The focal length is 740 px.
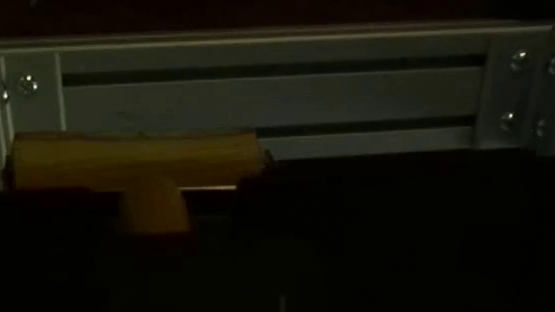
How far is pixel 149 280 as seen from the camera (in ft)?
0.706

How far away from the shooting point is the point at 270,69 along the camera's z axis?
0.475 meters

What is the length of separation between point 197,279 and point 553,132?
353 millimetres

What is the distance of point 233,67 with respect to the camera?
18.41 inches

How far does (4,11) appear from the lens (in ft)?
1.495

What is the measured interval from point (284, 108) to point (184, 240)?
26.4cm

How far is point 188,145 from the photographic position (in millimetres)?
346

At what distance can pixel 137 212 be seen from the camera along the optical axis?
0.275m

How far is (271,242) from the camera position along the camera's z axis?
0.760 ft

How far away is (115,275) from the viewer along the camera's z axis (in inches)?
8.48

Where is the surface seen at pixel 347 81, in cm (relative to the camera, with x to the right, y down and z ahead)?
(4.3, -4.7, 49.2)

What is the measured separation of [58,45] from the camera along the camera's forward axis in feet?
1.458

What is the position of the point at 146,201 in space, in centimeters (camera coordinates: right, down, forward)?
(-5.2, 1.8, 28.5)

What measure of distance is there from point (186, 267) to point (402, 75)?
1.024 feet

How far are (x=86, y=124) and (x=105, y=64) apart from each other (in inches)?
1.51

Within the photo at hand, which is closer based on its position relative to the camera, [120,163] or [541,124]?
[120,163]

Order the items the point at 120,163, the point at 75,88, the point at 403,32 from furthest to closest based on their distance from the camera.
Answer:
the point at 403,32
the point at 75,88
the point at 120,163

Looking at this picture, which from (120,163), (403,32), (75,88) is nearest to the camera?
(120,163)

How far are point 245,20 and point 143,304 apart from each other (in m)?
0.321

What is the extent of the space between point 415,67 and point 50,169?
271 mm

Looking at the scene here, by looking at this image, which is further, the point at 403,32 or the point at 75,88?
the point at 403,32

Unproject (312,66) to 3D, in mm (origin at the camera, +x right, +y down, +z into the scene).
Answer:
(20, -55, 483)
